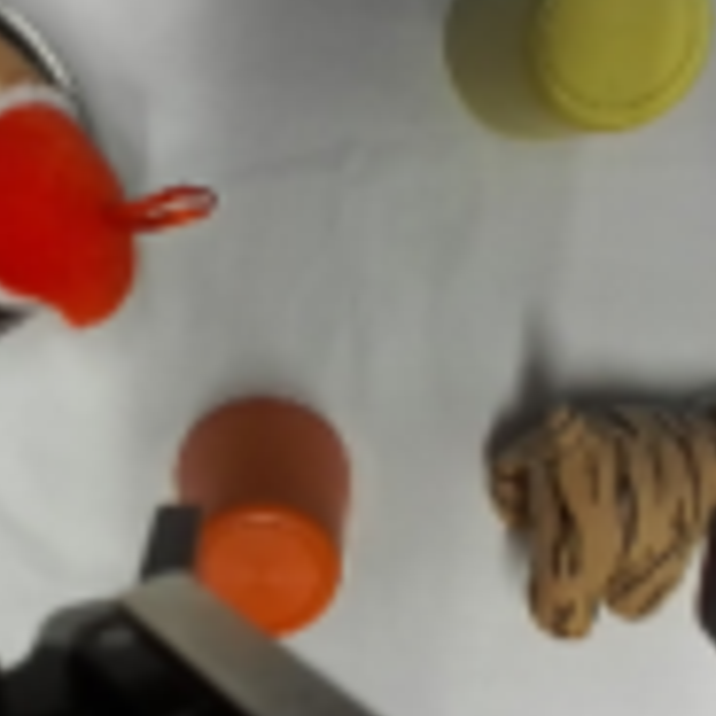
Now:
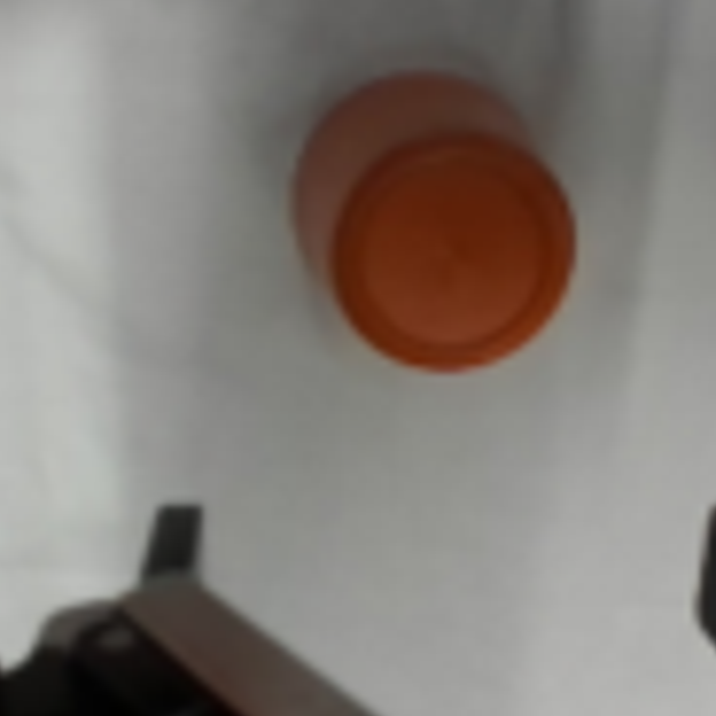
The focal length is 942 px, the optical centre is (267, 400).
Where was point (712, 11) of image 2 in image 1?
[459, 367]
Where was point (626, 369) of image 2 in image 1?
[413, 592]
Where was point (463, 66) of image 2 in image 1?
[292, 395]
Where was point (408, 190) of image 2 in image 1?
[229, 539]
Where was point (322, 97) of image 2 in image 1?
[195, 412]
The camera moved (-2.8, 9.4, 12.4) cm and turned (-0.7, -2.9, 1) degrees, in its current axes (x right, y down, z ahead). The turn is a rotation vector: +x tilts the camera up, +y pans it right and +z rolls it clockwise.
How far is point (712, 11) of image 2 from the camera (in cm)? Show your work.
Same point in image 1: (459, 367)
Lens distortion: small
With the camera's turn undone = (459, 367) rotated by (0.7, 2.9, -1) degrees = (509, 351)
Shift in y = 351 - 11 = 340 px
Pixels from centre = 351 - 400 = -49 px
Depth = (focal length * move down - pixels from centre * move ahead) / shift = (942 * 9.4 - (-49) * 12.4) / 340 = (8854.8 - (-607.6)) / 340 = 9462.4 / 340 = 27.8 cm
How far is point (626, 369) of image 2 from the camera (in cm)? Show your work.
Same point in image 1: (413, 592)
Lens distortion: small
With the camera's turn undone = (413, 592) rotated by (0.7, 2.9, -1) degrees = (465, 579)
Shift in y = 579 - 369 = 210 px
Pixels from centre = 579 - 400 = 179 px
Depth = (focal length * move down - pixels from centre * move ahead) / shift = (942 * 9.4 - 179 * 12.4) / 210 = (8854.8 - 2219.6) / 210 = 6635.2 / 210 = 31.6 cm
